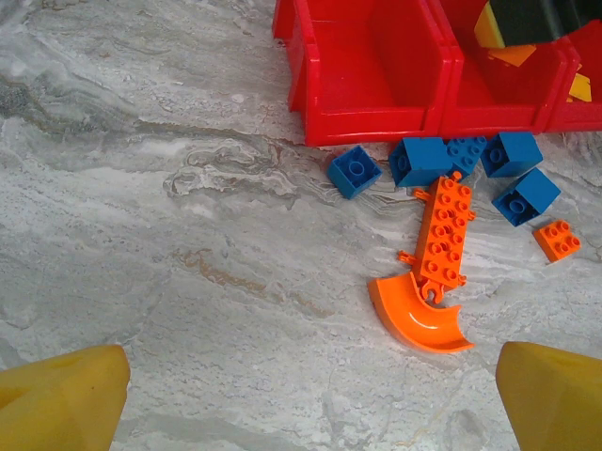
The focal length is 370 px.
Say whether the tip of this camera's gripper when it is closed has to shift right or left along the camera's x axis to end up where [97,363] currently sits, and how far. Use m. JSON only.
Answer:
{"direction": "left", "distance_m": 0.048}

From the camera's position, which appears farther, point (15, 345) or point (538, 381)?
point (15, 345)

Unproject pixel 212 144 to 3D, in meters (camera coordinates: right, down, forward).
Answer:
(-0.078, -0.069, 0.309)

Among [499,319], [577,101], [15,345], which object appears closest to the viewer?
[15,345]

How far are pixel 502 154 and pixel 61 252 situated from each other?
37.2 cm

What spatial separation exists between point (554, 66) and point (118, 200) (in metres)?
0.389

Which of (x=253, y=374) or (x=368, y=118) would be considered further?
(x=368, y=118)

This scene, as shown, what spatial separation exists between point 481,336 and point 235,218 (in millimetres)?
217

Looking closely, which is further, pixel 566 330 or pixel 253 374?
pixel 566 330

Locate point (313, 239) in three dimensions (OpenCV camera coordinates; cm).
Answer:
(0.7, 1.0, 29.5)

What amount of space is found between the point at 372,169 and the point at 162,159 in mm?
171

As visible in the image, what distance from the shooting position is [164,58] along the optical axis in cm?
33.2

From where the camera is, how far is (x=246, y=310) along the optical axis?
0.264 meters

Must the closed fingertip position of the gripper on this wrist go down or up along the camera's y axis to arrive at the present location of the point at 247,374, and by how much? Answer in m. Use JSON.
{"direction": "down", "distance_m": 0.065}

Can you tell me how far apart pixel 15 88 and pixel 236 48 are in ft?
0.613

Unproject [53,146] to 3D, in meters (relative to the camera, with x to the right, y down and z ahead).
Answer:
(-0.193, -0.061, 0.279)

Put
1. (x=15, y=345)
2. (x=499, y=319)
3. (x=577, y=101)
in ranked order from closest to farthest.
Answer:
1. (x=15, y=345)
2. (x=499, y=319)
3. (x=577, y=101)

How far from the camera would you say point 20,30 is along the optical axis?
311mm

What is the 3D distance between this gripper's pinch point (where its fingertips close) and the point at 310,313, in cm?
18.2

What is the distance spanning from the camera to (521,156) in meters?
0.334

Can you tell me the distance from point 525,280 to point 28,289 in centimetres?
38.5

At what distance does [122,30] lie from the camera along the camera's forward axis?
0.334 metres

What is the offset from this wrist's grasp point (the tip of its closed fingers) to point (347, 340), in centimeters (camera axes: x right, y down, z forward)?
(3.0, 4.9, 17.7)

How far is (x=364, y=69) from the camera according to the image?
1.221 ft

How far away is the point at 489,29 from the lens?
27.7cm

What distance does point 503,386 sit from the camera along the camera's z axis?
0.090m

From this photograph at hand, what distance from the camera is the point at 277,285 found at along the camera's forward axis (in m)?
0.275
